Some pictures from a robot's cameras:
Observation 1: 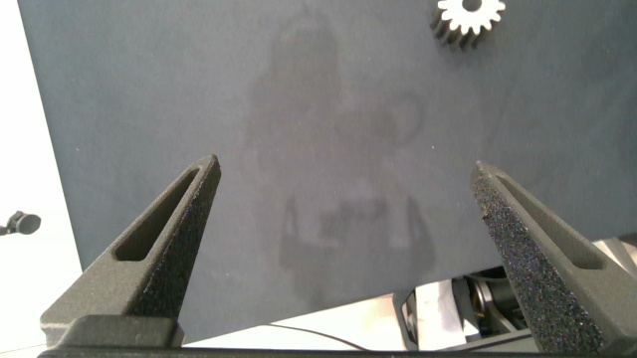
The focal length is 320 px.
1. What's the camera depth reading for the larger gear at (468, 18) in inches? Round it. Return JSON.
{"result_in": 10}
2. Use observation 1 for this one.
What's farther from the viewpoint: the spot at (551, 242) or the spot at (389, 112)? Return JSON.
{"result": "spot at (389, 112)"}
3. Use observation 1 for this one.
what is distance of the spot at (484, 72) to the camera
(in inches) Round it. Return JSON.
{"result_in": 11}
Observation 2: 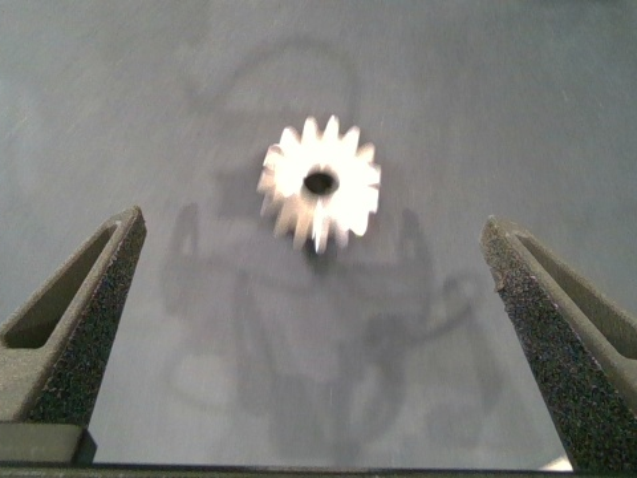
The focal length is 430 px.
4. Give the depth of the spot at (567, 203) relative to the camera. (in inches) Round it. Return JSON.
{"result_in": 9}
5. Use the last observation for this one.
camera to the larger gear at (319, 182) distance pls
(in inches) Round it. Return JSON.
{"result_in": 7}
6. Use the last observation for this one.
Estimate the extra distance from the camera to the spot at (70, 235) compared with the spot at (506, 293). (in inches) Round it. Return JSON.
{"result_in": 3}
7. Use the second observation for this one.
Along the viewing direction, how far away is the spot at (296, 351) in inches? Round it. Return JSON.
{"result_in": 9}
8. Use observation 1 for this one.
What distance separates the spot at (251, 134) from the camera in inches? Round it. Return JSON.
{"result_in": 12}
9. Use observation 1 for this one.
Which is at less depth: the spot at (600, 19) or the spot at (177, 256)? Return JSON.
{"result": "spot at (177, 256)"}
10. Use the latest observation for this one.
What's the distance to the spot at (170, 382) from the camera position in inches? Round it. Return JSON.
{"result_in": 9}
